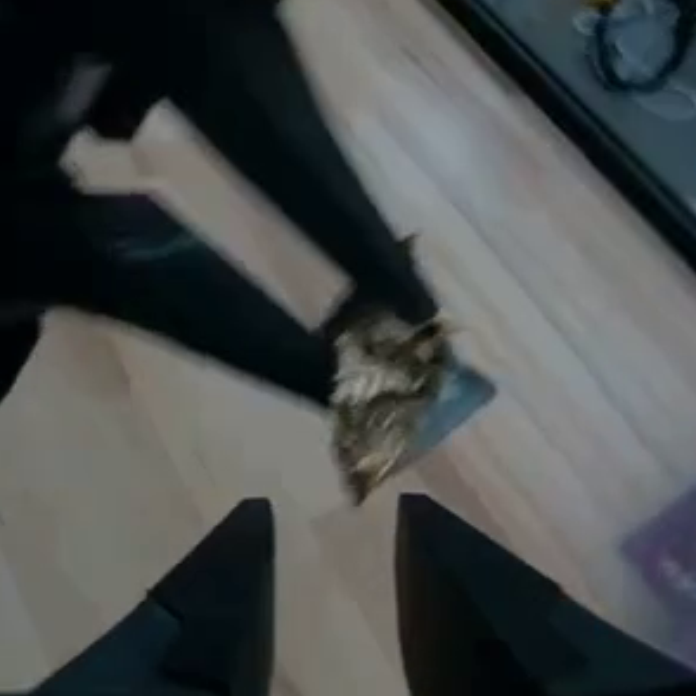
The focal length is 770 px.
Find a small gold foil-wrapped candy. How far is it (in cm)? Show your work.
Location: (394, 351)
Endpoints: (389, 473), (395, 317)
Apparent size = sqrt((395 - 389)^2 + (473 - 317)^2) = 156 px
True size: about 2.6 cm
Depth = focal length * true size / apparent size = 770 * 2.6 / 156 = 12.8 cm
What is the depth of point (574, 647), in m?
0.062
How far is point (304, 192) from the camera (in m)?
0.126
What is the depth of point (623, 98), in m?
2.018
